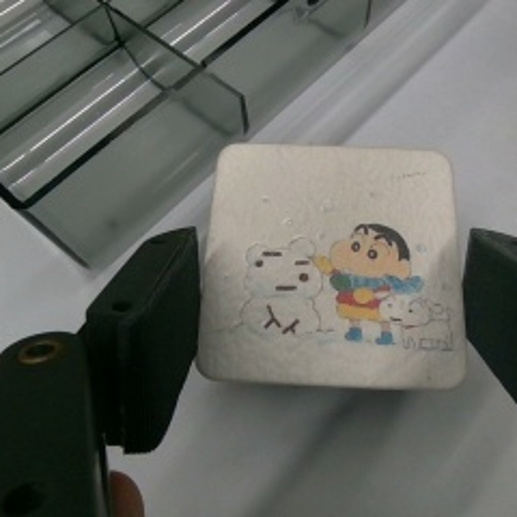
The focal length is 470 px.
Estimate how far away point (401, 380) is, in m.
0.087
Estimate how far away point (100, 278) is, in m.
0.135
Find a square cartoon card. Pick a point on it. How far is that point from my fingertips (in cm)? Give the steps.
Where the fingertips would meet: pixel (339, 289), depth: about 11.4 cm
Square cartoon card: pixel (332, 306), depth: about 9.1 cm
Forward = object depth - fingertip depth = 9.1 - 11.4 = -2.3 cm
Right of the fingertips: about -0.3 cm
Down from the fingertips: about 0.2 cm
Total distance = sqrt(forward^2 + right^2 + down^2) = sqrt((-2.3)^2 + (-0.3)^2 + 0.2^2) = 2.3 cm
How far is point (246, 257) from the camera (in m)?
0.096
